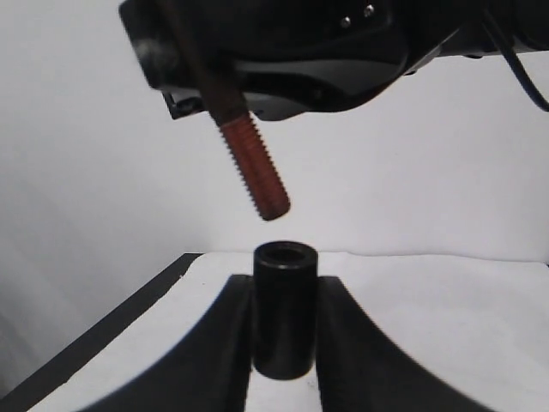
Has the rusty-red threaded bolt @ 255,172 got more than 2 in of space between it and the camera?
=> yes
Give me the range from the camera to the short black cylindrical sleeve @ 285,300. Tell me briefly.
=> The short black cylindrical sleeve @ 285,300 sits about 4.2 in away.
Which is nearest the camera out of the surface at 150,109 and the surface at 278,87? Tell me briefly.
=> It's the surface at 278,87.
In this image, which is closer: the surface at 159,287 or the surface at 407,163? Tell me briefly.
=> Closer: the surface at 407,163
